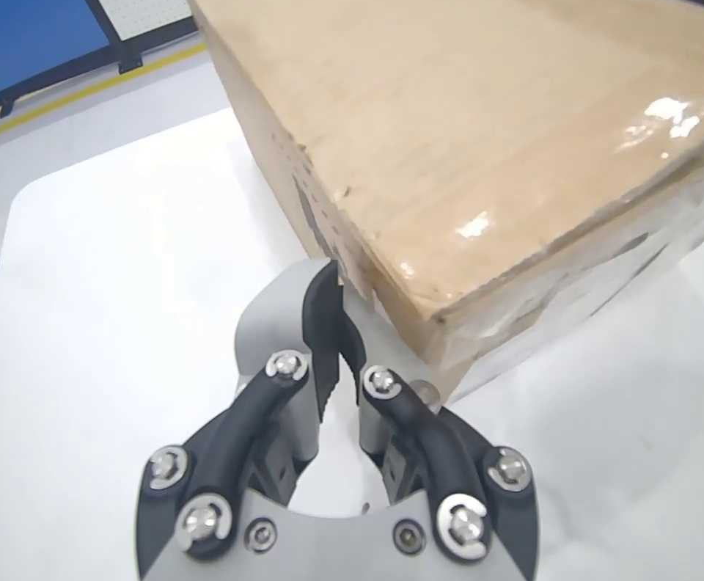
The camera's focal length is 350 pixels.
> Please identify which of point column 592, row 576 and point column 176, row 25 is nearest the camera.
point column 592, row 576
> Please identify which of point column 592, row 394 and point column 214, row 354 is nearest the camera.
point column 592, row 394
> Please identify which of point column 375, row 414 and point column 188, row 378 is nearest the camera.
point column 375, row 414
